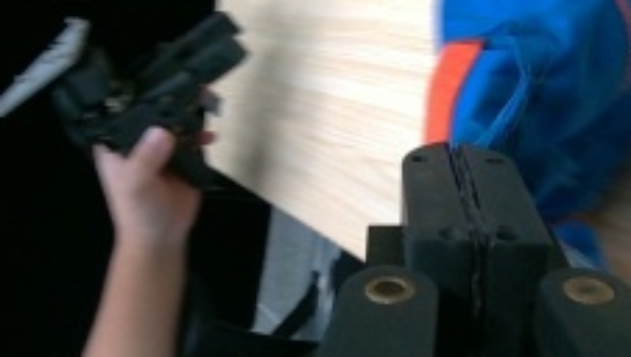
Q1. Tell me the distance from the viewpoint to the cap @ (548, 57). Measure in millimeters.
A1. 163

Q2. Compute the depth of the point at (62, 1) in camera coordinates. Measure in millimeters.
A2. 1190

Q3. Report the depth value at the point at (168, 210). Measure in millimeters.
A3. 506

